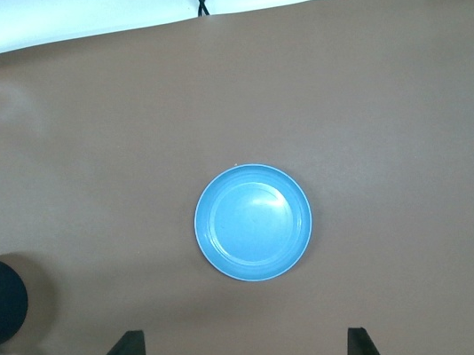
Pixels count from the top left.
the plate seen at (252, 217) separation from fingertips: 17.2 in
